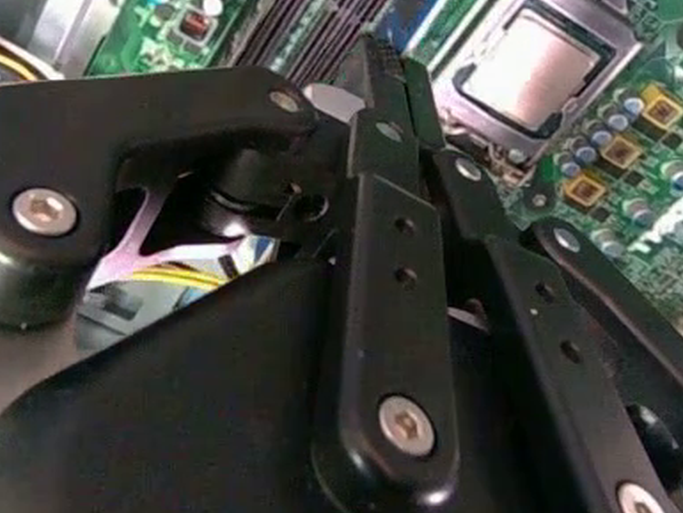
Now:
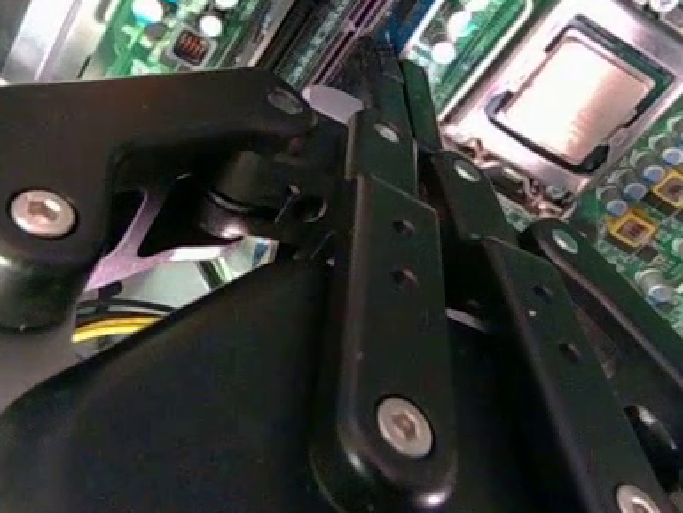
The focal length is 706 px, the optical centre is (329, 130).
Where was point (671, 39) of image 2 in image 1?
[613, 19]
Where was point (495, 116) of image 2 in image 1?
[462, 87]
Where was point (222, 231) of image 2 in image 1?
on the gripper
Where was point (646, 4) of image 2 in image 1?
out of view
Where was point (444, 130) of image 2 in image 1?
hidden
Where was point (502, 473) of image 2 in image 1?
on the gripper
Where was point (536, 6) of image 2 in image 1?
out of view
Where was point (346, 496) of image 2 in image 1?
on the gripper
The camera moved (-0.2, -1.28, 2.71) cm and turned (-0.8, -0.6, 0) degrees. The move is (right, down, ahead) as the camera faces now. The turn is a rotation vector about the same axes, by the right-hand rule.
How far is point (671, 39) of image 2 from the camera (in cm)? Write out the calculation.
Same point in image 1: (613, 19)
Lens distortion: small
Corrected for the turn = (613, 19) rotated by (0.8, 0.6, 0) degrees = (622, 8)
Disparity in x = 622 - 671 = -49 px
Pixels from centre = 622 - 329 = 293 px
Depth = (focal length · move right - pixels from centre · move ahead) / disparity = (706 · (-0.2) - 293 · 2.71) / (-49) = (-141.2 - 794.03) / (-49) = -935.23 / (-49) = 19.1 cm
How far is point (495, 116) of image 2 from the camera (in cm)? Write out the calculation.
Same point in image 1: (462, 87)
Lens distortion: small
Corrected for the turn = (462, 87) rotated by (0.8, 0.6, 0) degrees = (470, 77)
Disparity in y = 77 - 116 = -39 px
Pixels from centre = 77 - 130 = -53 px
Depth = (focal length · move down - pixels from centre · move ahead) / disparity = (706 · (-1.28) - (-53) · 2.71) / (-39) = (-903.68 - (-143.63)) / (-39) = -760.05 / (-39) = 19.5 cm
